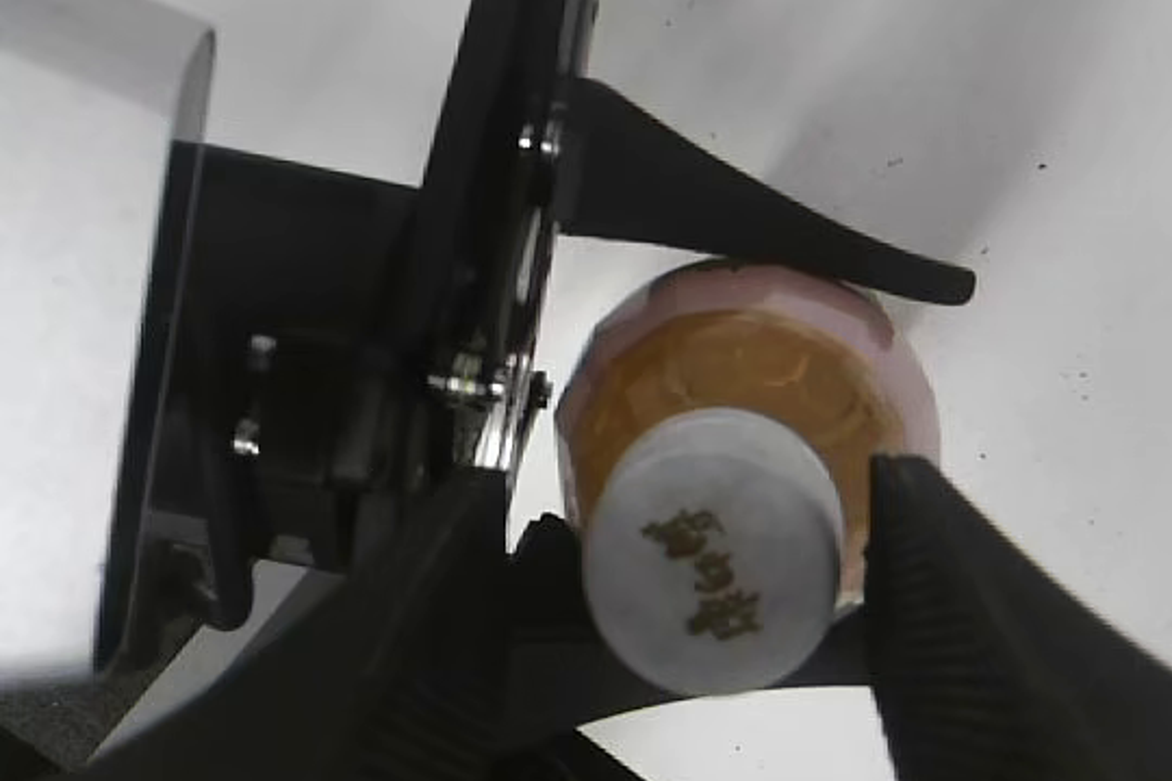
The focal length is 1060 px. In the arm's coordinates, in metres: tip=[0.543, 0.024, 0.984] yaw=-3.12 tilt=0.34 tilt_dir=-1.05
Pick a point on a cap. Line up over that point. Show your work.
Cap: at (715, 560)
Going straight down, the gripper lands at: (689, 540)
Offset right in the picture ≈ 0.005 m
Offset up in the picture ≈ 0.004 m
Picture right, in the arm's axes = (cos(yaw), sin(yaw)) = (cos(-3.12), sin(-3.12)) = (-1.000, -0.022)
Picture up, in the arm's axes = (-sin(yaw), cos(yaw)) = (0.022, -1.000)
Move = offset right * picture right + offset up * picture up = 0.005 * (-1.000, -0.022) + 0.004 * (0.022, -1.000) = (-0.005, -0.004) m
Target = tip + move = (0.543, 0.024) + (-0.005, -0.004) = (0.538, 0.020) m
Length of the move = sqrt((-0.005)^2 + (-0.004)^2) = 0.006 m
Lined up before moving (within 0.02 m)? 0.006 < 0.02, so yes
